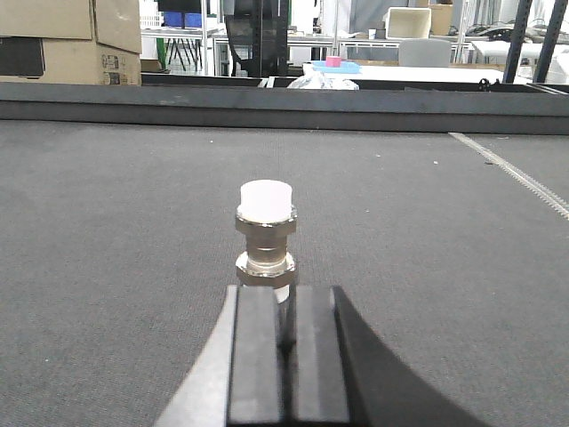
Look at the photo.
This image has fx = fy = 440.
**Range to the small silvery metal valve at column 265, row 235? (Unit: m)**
0.285 m.

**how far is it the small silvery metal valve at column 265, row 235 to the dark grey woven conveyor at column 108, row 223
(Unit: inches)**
11.0 in.

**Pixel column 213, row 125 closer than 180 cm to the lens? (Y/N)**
Y.

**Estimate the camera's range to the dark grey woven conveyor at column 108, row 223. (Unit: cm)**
49.6 cm.

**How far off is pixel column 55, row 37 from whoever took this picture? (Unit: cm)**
87.4 cm.

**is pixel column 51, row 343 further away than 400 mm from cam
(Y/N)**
N.

